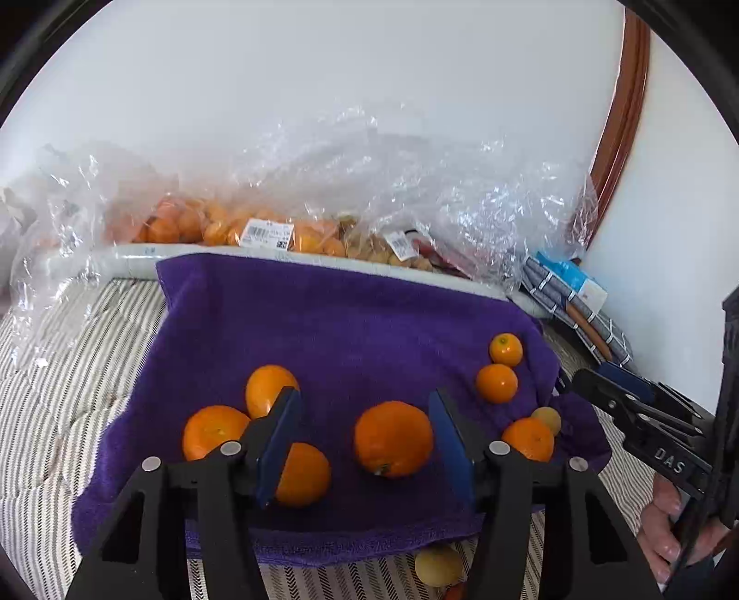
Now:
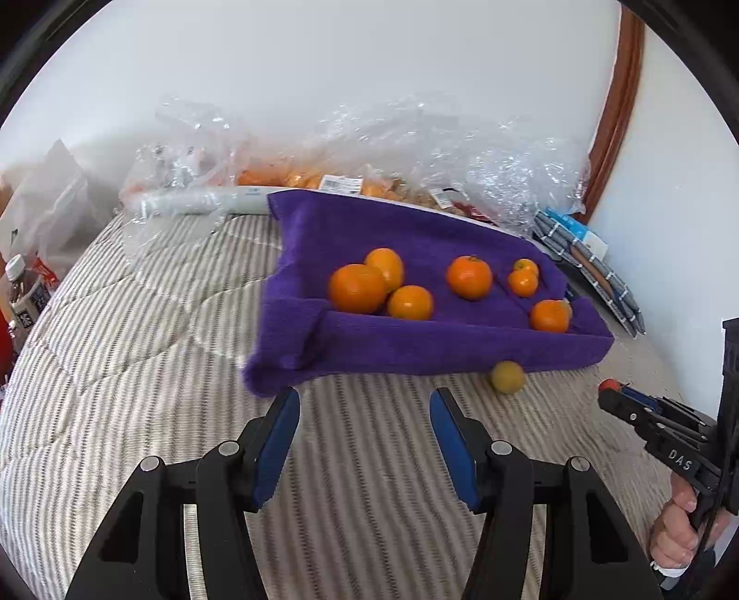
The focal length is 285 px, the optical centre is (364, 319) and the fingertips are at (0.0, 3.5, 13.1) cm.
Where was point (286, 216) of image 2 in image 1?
[170, 296]
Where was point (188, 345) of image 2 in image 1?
[57, 483]
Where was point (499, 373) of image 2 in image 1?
[427, 561]
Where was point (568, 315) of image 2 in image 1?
[556, 434]
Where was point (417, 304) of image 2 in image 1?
[299, 488]
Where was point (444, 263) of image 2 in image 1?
[385, 360]
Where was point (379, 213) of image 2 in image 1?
[299, 282]
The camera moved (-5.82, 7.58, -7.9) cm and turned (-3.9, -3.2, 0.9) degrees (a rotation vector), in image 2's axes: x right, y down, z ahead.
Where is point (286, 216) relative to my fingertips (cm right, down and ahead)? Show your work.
In image 1: (170, 296)
Lens distortion: too large to triangulate
Depth by eye ≈ 26.5 cm
Right of the camera ≈ -7.9 cm
Down from the camera ≈ -10.3 cm
From the fingertips = (right, down, depth) - fingertips = (-7.9, -10.3, 26.5) - (0.0, 3.5, 13.1) = (-7.9, -13.8, 13.4) cm
Between the fingers? no
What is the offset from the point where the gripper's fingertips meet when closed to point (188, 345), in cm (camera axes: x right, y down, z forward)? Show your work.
In image 1: (57, 483)
Lens distortion: too large to triangulate
Depth by eye ≈ 15.9 cm
Right of the camera ≈ -11.5 cm
Down from the camera ≈ 1.7 cm
From the fingertips = (right, down, depth) - fingertips = (-11.5, 1.7, 15.9) - (0.0, 3.5, 13.1) = (-11.5, -1.8, 2.8) cm
Between the fingers? no
